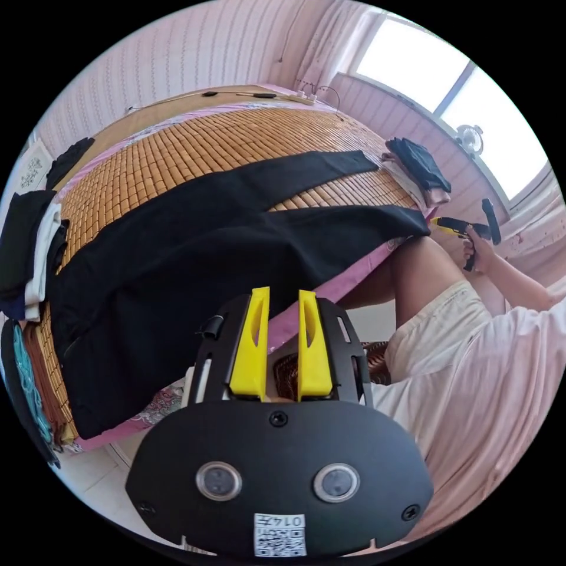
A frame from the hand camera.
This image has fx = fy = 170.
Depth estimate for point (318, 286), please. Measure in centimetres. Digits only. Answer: 26.9
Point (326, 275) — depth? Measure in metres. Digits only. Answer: 0.280
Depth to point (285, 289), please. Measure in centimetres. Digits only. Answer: 25.8
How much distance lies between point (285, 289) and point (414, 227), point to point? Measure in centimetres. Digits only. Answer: 39.6
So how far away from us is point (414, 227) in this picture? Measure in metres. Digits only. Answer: 0.348
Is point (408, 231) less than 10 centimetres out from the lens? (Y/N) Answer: N
